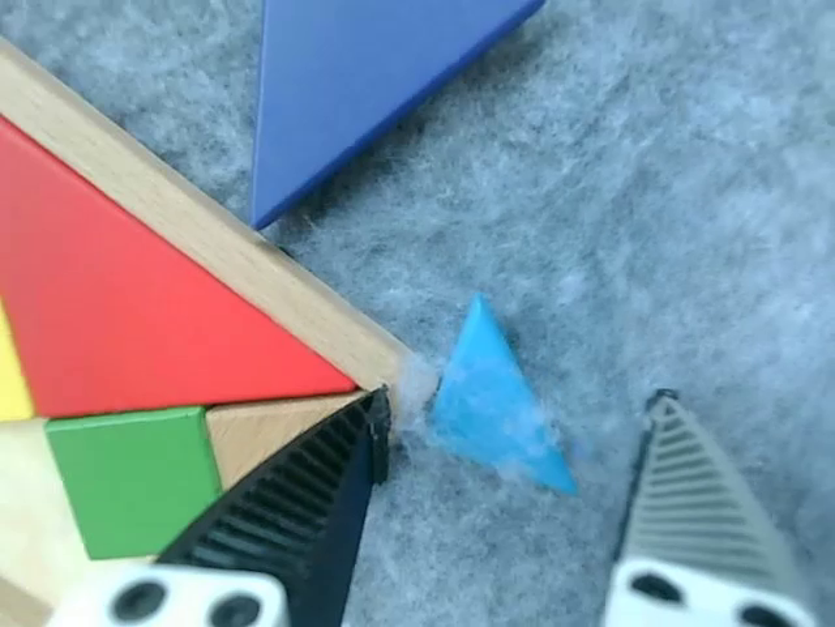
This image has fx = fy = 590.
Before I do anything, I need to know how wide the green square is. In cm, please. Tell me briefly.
Width-wise, the green square comes in at 3.5 centimetres.

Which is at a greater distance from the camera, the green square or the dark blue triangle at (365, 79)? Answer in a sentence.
From the camera's viewpoint, the farther of the green square and the dark blue triangle at (365, 79) is the green square.

